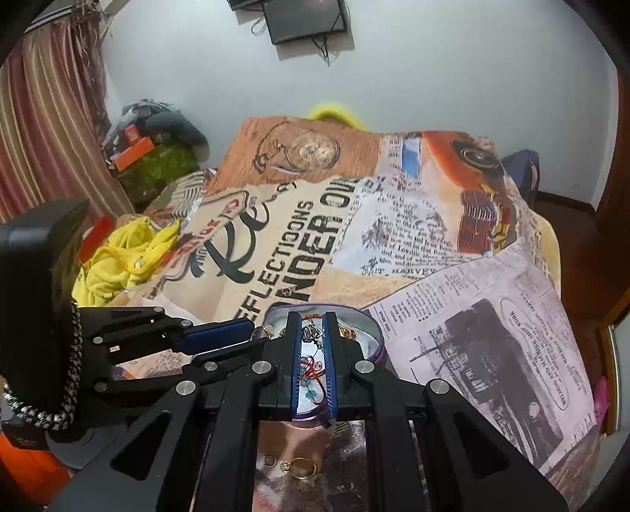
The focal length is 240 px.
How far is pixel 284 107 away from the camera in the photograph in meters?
1.208

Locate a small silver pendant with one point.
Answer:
(312, 334)

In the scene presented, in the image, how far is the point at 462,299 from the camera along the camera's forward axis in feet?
0.642

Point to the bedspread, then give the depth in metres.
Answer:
(492,335), 0.159 metres

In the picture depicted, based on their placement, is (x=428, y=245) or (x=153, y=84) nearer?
(x=428, y=245)

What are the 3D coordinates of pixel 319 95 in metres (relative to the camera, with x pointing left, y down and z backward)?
(-0.066, -0.901, -1.107)

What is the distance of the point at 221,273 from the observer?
28.6cm

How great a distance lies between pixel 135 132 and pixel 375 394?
1663mm

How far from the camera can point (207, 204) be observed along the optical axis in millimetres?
536

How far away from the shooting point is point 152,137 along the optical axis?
1.162 meters

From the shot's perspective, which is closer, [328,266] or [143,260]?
[328,266]

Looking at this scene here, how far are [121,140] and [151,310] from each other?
5.228 ft

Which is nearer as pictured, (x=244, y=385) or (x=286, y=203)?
(x=244, y=385)

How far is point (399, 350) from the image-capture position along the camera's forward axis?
18.2 centimetres

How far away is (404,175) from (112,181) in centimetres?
185.9

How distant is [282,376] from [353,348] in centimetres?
3.2

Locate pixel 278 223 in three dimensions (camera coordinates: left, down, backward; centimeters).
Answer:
(3.8, -5.0, -32.8)

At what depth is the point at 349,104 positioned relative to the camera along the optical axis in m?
1.104

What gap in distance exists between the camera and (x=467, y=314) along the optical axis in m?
0.182
